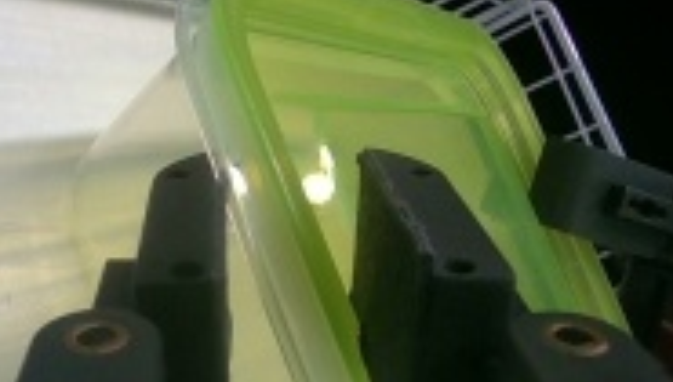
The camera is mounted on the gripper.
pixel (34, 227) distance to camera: 5.4 inches
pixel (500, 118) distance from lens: 8.5 inches
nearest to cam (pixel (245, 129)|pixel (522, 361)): pixel (522, 361)
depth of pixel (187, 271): 3.2 inches
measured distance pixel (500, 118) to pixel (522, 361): 5.9 inches
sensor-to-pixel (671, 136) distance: 47.1 inches
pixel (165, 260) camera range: 3.3 inches
